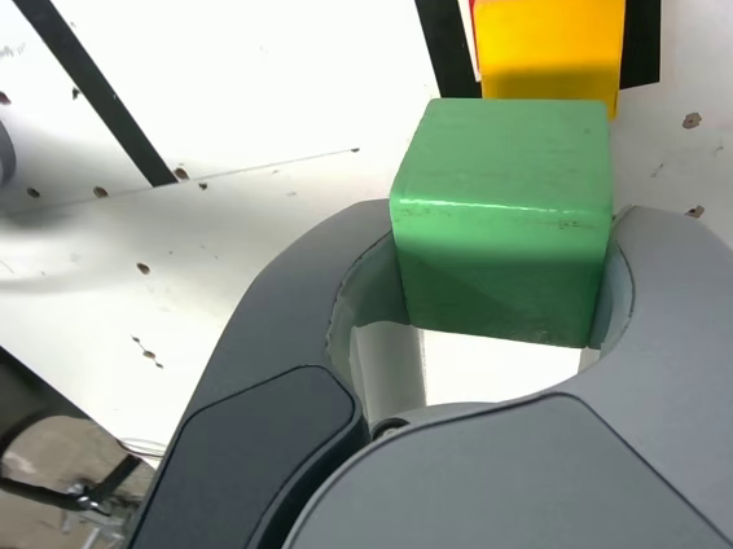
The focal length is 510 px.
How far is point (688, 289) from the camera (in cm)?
7.7
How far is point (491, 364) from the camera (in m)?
0.378
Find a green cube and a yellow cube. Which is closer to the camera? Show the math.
Green cube: pixel (501, 198), depth ~ 9.1 cm
Yellow cube: pixel (551, 13), depth ~ 13.7 cm
Comparison: 9.1 < 13.7
Closer: green cube
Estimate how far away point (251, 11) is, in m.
0.229
